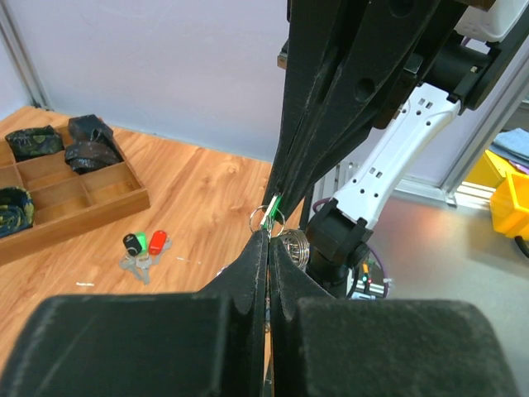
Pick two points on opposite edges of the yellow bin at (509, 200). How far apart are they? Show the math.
Actual span ≈ 13.0 cm
Edges: (509, 173), (509, 236)
Apparent span = 236 - 173 = 63 px
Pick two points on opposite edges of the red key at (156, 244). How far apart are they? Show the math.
Actual span ≈ 4.4 cm
Edges: (152, 254), (162, 231)
Apparent span = √((162 - 152)² + (254 - 231)²) = 25 px
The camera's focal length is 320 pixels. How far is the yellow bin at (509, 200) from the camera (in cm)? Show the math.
Distance = focal length × actual span / apparent span = 320 × 13.0 / 63 = 66.0 cm
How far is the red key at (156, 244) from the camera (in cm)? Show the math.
Distance = focal length × actual span / apparent span = 320 × 4.4 / 25 = 56.3 cm
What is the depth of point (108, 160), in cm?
59.0
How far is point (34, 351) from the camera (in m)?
0.03
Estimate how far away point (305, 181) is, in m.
0.16
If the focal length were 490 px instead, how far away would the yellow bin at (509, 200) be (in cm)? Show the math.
Distance = focal length × actual span / apparent span = 490 × 13.0 / 63 = 101.1 cm
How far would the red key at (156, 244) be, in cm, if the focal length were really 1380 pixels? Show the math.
Distance = focal length × actual span / apparent span = 1380 × 4.4 / 25 = 242.9 cm
